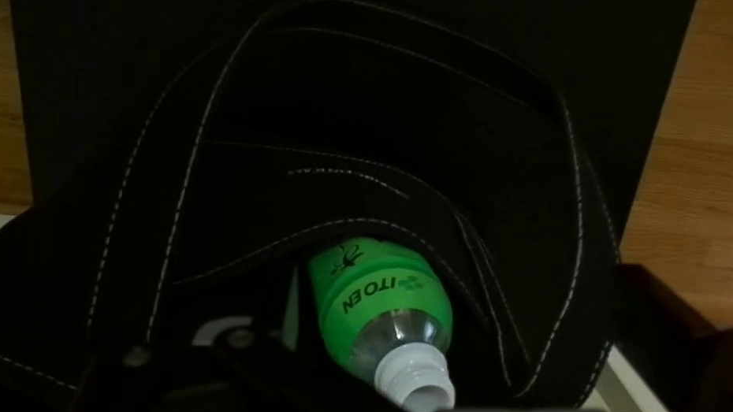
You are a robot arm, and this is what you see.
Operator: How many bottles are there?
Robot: One
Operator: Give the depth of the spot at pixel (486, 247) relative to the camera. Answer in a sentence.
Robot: From where the picture was taken, the spot at pixel (486, 247) is about 51.4 centimeters away.
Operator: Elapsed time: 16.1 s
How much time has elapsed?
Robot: 16.1 seconds have elapsed.
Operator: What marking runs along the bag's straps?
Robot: Light-coloured stitching
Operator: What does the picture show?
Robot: A green ITO EN bottle with an open white mouth sits in a black fabric bag with pale stitching, with wooden flooring visible at the edges.
